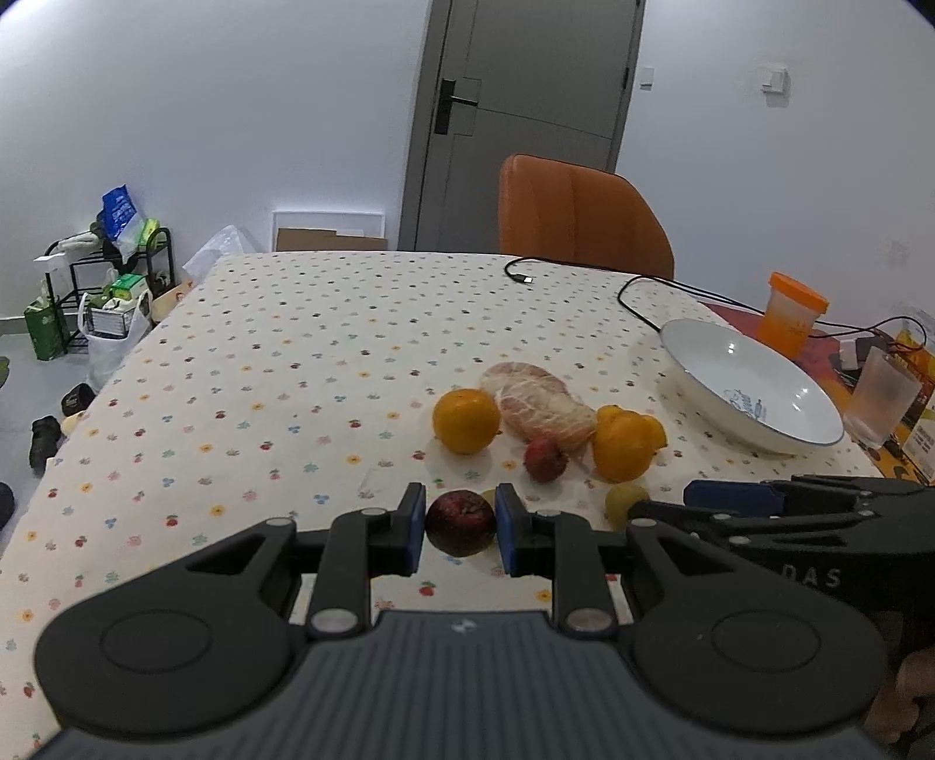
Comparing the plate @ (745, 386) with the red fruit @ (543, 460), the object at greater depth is the plate.
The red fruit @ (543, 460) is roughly 2 cm across.
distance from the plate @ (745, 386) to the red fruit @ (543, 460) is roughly 29 cm
